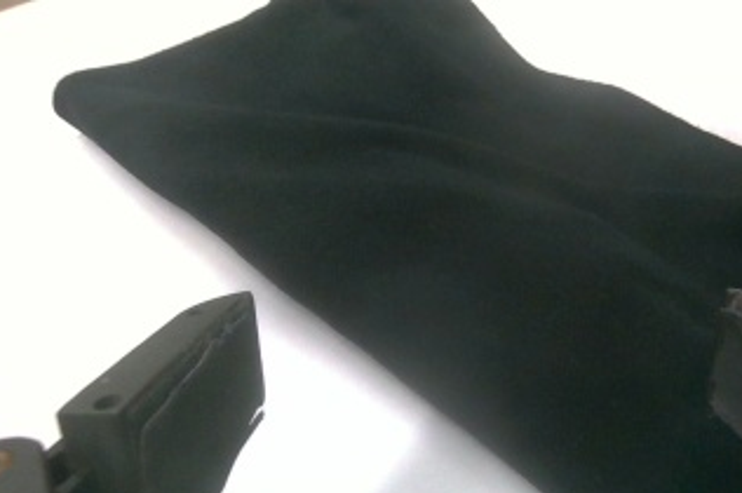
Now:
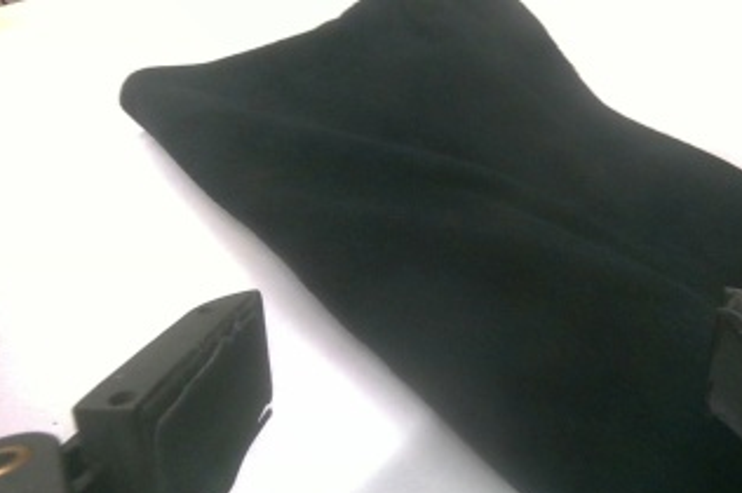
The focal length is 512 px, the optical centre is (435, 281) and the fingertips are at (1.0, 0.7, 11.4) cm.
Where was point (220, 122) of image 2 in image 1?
[156, 117]
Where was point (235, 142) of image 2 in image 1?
[175, 134]
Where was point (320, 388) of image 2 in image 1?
[314, 389]
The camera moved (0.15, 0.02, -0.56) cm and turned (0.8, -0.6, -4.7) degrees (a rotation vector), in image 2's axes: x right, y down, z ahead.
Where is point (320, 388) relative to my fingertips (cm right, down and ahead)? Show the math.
Same point in image 1: (314, 389)
Lens distortion: small
With the camera's turn undone = (314, 389) rotated by (-0.8, 0.6, 4.7) degrees = (311, 386)
Disparity in x = 311 - 320 = -9 px, too small to triangulate
Depth ≈ 16.3 cm
Right of the camera = (x - centre x) · depth / focal length = (320 - 435) · 16.3 / 512 = -3.7 cm
Down from the camera = (y - centre y) · depth / focal length = (388 - 281) · 16.3 / 512 = 3.4 cm
Offset = (right, down, depth) - fingertips = (-3.7, 3.4, 16.3) - (1.0, 0.7, 11.4) = (-4.7, 2.7, 4.9) cm
Between the fingers? no
